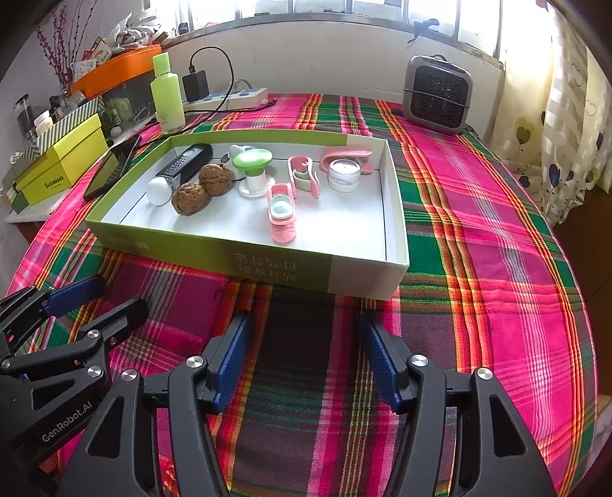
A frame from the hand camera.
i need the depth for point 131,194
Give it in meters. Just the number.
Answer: 0.182
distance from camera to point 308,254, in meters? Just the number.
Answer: 0.108
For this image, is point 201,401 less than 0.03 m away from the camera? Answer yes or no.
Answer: no
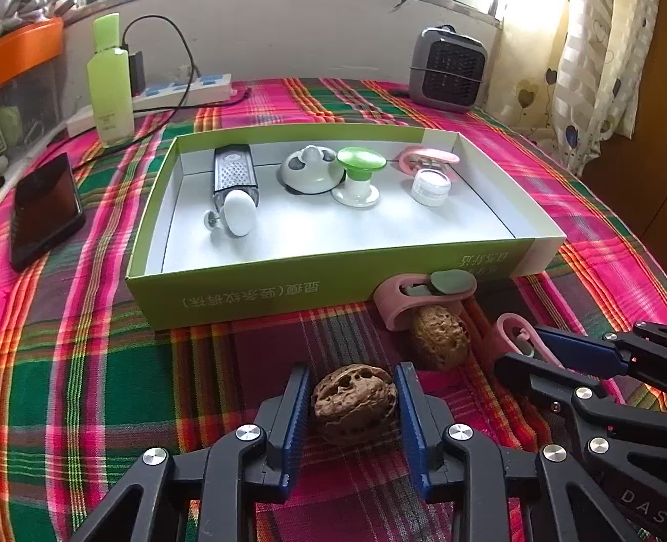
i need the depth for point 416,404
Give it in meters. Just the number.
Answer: 0.086
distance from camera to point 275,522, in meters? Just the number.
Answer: 0.085
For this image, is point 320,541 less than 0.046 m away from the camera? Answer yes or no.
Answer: no
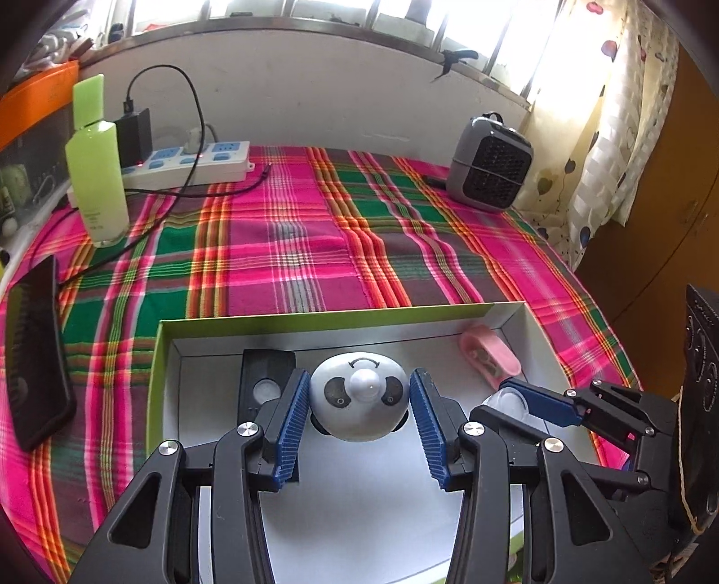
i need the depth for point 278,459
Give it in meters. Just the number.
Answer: 0.069
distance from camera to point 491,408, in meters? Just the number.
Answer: 0.131
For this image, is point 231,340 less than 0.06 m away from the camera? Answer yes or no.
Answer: no
